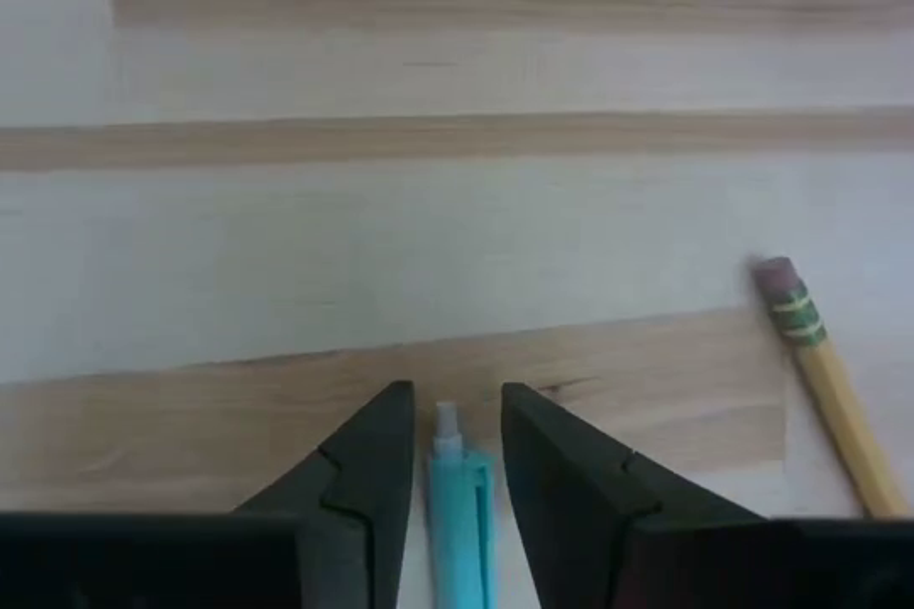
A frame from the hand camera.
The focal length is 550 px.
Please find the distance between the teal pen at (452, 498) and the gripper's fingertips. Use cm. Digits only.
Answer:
1.8
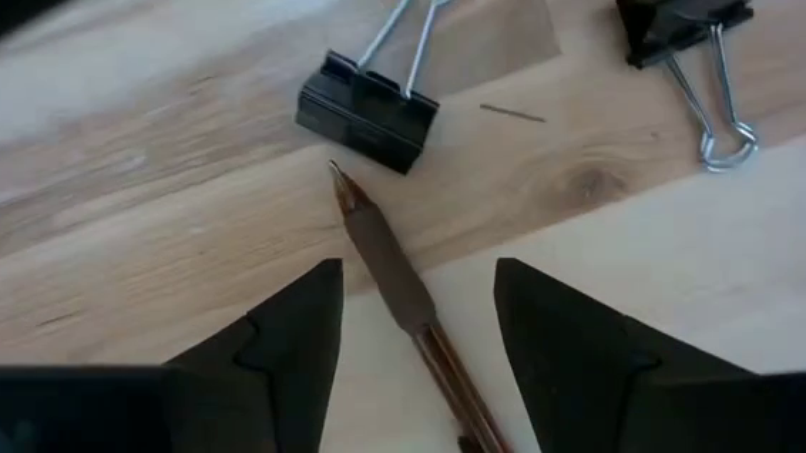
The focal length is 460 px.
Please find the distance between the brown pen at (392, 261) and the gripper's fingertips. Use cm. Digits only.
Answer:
1.8
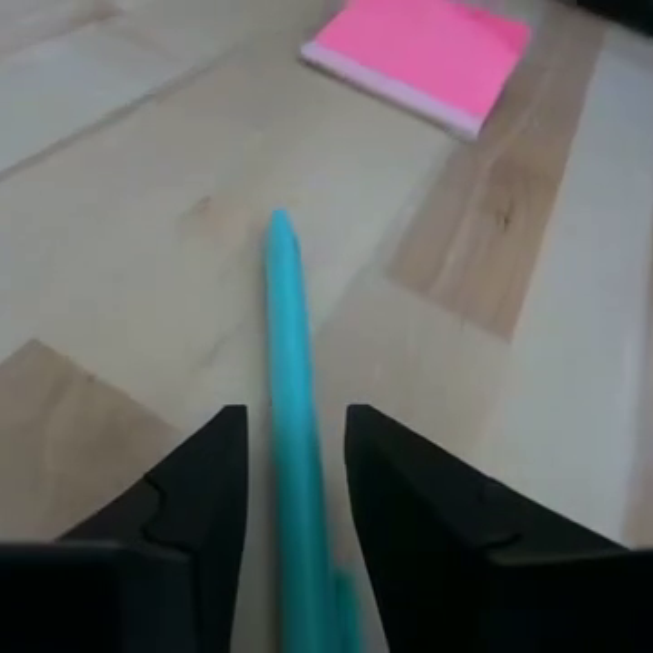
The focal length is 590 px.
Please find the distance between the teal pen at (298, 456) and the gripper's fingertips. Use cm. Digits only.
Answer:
0.6
